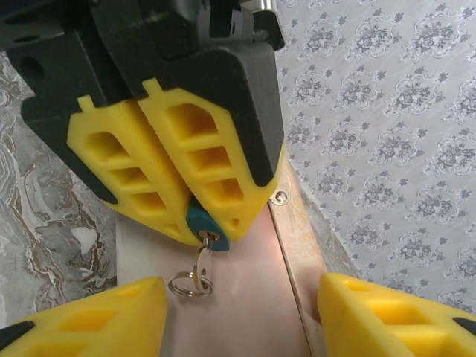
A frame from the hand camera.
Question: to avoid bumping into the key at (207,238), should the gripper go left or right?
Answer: right

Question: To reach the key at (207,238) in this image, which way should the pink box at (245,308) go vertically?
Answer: up

